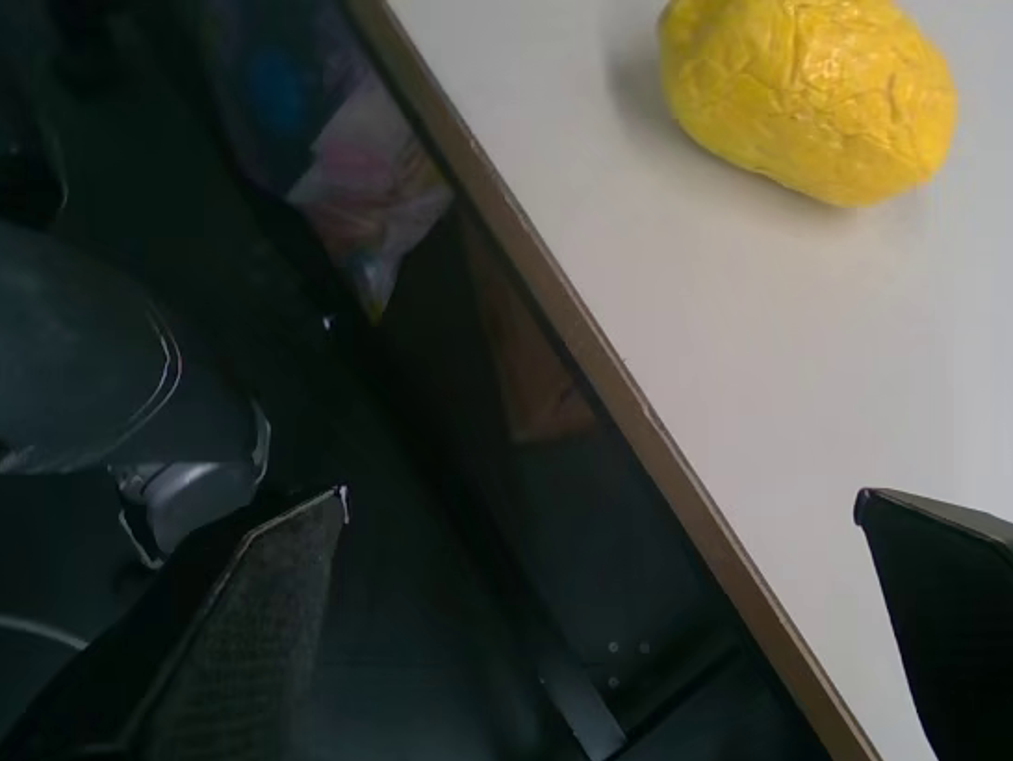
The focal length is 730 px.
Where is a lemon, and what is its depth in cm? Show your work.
Pixel: (826, 97)
Edges: (668, 103), (956, 103)
Span in pixels = 956 - 668 = 288 px
Actual span ≈ 7.4 cm
Distance from the camera = focal length * actual span / span in pixels = 730 * 7.4 / 288 = 18.8 cm
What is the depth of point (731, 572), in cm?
18.2
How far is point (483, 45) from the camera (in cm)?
21.0
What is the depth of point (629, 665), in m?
0.918
